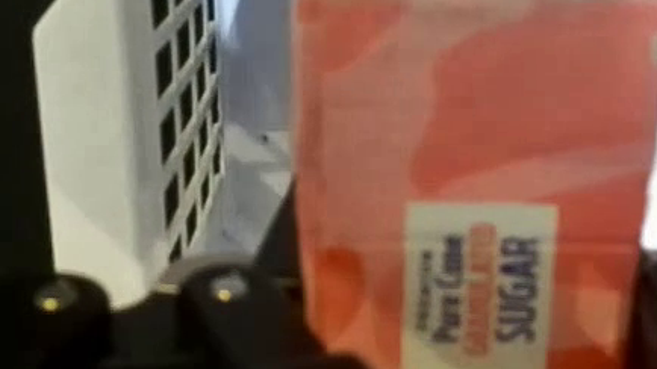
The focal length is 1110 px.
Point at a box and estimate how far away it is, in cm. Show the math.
Location: (476, 32)
Opposite edges: (297, 150), (654, 150)
Size in pixels = 654 - 297 = 357 px
Physical size ≈ 4.0 cm
Distance from the camera = focal length · physical size / size in pixels = 1110 · 4.0 / 357 = 12.4 cm
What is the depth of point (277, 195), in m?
0.325
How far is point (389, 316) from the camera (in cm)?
13.2
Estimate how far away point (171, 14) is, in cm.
23.2
